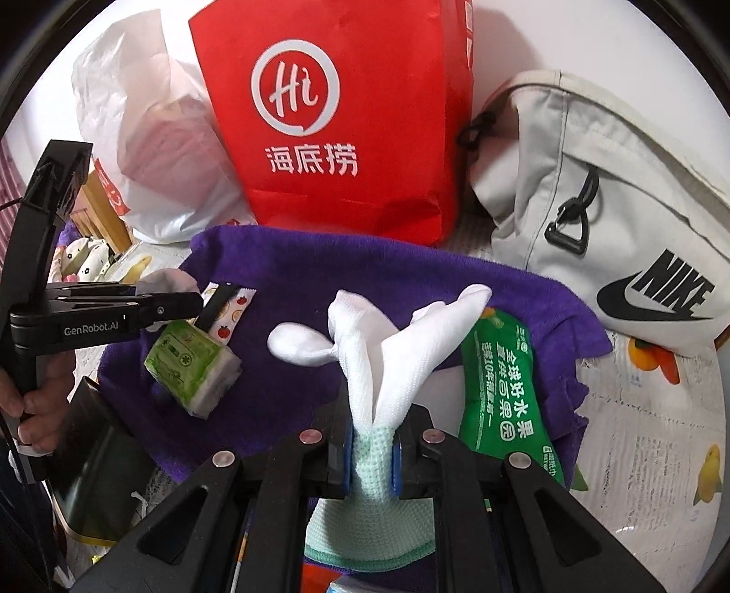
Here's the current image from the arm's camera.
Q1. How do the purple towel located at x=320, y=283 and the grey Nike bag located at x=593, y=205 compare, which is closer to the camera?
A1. grey Nike bag

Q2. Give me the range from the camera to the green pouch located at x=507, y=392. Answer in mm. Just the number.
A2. 123

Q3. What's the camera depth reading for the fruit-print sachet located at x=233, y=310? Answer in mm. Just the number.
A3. 221

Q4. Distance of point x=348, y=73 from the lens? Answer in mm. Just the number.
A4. 137

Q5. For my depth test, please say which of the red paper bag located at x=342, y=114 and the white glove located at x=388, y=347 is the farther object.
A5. red paper bag

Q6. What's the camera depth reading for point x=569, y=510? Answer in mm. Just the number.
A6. 41

